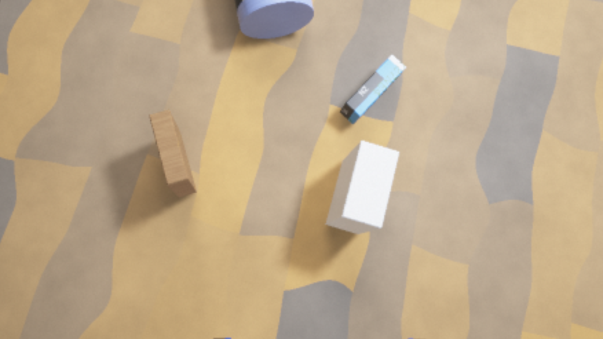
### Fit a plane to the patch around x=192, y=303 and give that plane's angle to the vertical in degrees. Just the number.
90

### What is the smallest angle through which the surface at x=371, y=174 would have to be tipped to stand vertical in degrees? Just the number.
90

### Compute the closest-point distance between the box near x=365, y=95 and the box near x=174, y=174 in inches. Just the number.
6

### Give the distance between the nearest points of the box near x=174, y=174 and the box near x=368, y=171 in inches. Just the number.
5

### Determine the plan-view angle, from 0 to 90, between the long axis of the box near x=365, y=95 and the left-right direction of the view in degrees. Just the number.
47

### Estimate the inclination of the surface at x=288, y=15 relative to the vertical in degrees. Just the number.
0

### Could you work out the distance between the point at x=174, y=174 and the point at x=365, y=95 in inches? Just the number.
7

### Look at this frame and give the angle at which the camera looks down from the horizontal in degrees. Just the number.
78

